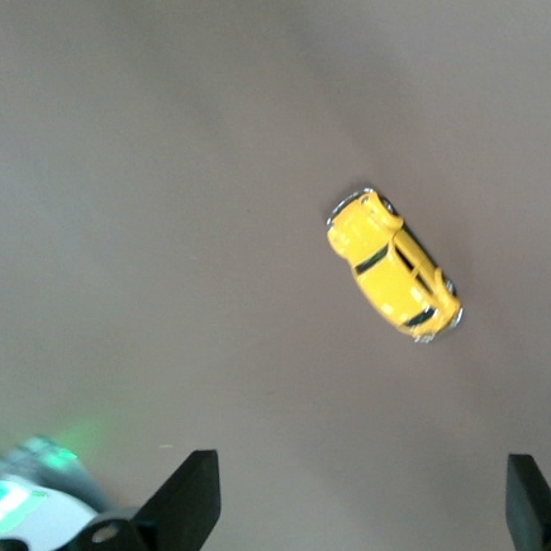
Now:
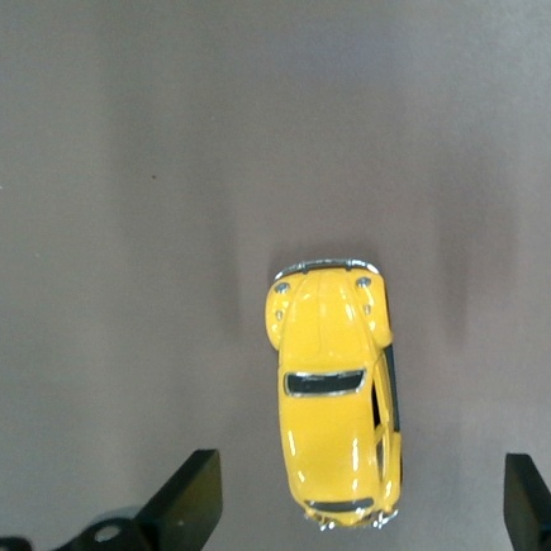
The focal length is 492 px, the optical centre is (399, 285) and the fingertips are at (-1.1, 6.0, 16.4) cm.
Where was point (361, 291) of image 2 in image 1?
[366, 206]
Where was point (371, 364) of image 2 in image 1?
[390, 239]
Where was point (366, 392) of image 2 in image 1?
[393, 254]
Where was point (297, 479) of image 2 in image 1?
[387, 310]
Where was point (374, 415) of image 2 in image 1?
[406, 264]
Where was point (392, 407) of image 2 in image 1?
[422, 254]
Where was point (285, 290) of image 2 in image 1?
[333, 226]
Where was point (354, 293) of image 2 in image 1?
[363, 209]
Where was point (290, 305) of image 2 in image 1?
[339, 232]
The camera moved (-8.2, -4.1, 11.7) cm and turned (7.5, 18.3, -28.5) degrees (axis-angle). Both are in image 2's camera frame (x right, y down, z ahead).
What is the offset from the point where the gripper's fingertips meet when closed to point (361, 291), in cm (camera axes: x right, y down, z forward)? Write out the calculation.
Match in image 1: (366, 206)
Lens distortion: small
With the camera's turn undone = (366, 206) rotated by (-7.5, -18.3, 28.5) degrees = (237, 220)
Shift in x = 237 − 361 = -124 px
Pixels from centre = 237 − 399 = -162 px
Depth = (focal length × move right − pixels from centre × move ahead) ÷ shift = (492 × (-8.2) − (-162) × 11.7) ÷ (-124) = (-4034.4 − (-1895.4)) ÷ (-124) = -2139 ÷ (-124) = 17.2 cm
Right of the camera = (x − centre x) × depth ÷ focal length = (361 − 399) × 17.2 ÷ 492 = -1.3 cm
Down from the camera = (y − centre y) × depth ÷ focal length = (291 − 285) × 17.2 ÷ 492 = 0.2 cm
Offset = (right, down, depth) − fingertips = (-1.3, 0.2, 17.2) − (-1.1, 6.0, 16.4) = (-0.2, -5.8, 0.8) cm
Between the fingers? no
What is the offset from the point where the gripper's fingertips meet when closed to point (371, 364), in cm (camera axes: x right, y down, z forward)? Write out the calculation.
Match in image 1: (390, 239)
Lens distortion: small
With the camera's turn undone = (390, 239) rotated by (-7.5, -18.3, 28.5) degrees = (242, 262)
Shift in x = 242 − 371 = -129 px
Pixels from centre = 242 − 399 = -157 px
Depth = (focal length × move right − pixels from centre × move ahead) ÷ shift = (492 × (-8.2) − (-157) × 11.7) ÷ (-129) = (-4034.4 − (-1836.9)) ÷ (-129) = -2197.5 ÷ (-129) = 17.0 cm
Right of the camera = (x − centre x) × depth ÷ focal length = (371 − 399) × 17.0 ÷ 492 = -1.0 cm
Down from the camera = (y − centre y) × depth ÷ focal length = (364 − 285) × 17.0 ÷ 492 = 2.7 cm
Offset = (right, down, depth) − fingertips = (-1.0, 2.7, 17.0) − (-1.1, 6.0, 16.4) = (0.1, -3.3, 0.6) cm
Between the fingers? no
